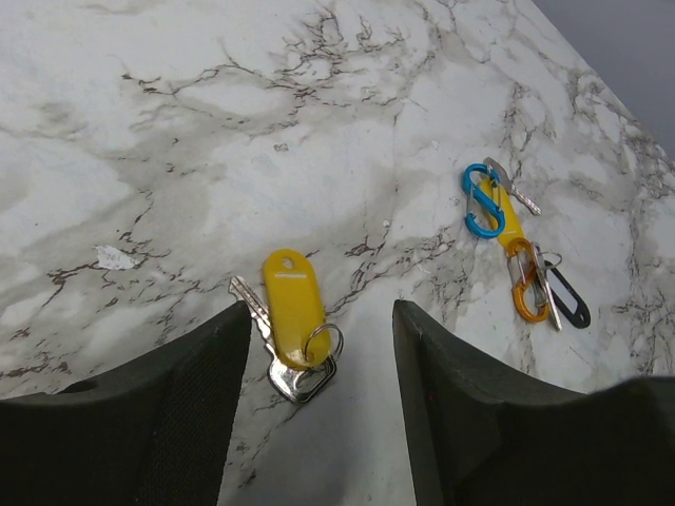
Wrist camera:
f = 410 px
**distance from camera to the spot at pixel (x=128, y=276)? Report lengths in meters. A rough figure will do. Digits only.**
0.14

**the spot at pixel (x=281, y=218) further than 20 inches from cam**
Nope

